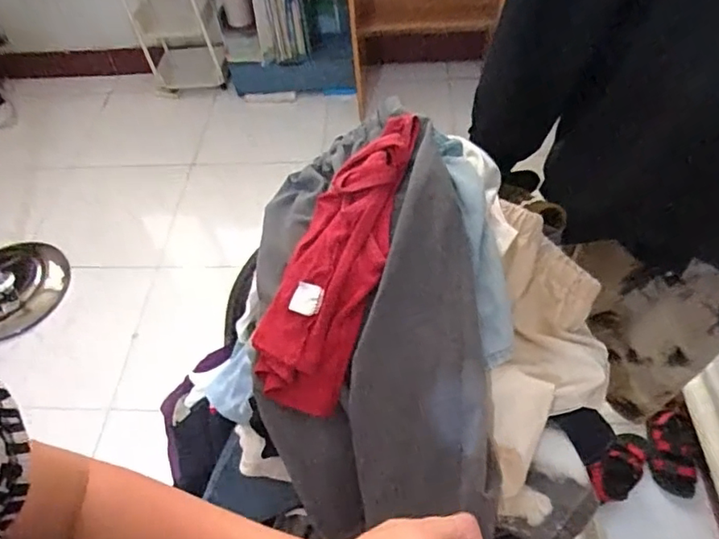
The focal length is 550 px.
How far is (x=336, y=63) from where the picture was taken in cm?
195.9

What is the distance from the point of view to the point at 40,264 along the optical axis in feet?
5.862

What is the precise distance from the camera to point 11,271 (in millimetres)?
1735

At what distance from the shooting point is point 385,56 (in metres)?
2.150

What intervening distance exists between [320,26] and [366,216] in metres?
1.615

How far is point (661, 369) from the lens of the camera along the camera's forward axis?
3.245 feet

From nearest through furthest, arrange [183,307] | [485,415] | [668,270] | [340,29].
[485,415] → [668,270] → [183,307] → [340,29]

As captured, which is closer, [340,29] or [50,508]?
[50,508]

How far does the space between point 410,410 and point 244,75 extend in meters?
1.817

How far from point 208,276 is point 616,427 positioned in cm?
123.0

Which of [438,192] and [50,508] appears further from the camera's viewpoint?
[438,192]

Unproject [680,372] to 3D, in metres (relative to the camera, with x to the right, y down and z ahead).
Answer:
(0.552, 0.178, 0.969)

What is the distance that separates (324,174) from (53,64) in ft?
7.377

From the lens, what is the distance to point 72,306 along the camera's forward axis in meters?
1.735

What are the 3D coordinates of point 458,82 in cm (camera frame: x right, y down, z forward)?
(38.9, -73.8, 218.4)

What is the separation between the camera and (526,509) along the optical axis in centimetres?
58.2

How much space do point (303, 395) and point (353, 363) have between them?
0.246 ft

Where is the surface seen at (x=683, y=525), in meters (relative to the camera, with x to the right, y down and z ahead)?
(0.686, 0.543, 1.191)

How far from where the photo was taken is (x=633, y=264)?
0.872m

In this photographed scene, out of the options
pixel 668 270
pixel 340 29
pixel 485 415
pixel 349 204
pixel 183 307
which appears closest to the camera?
pixel 485 415

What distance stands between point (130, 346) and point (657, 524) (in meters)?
1.477

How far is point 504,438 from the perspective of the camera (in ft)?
1.929

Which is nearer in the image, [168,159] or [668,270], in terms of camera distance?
[668,270]
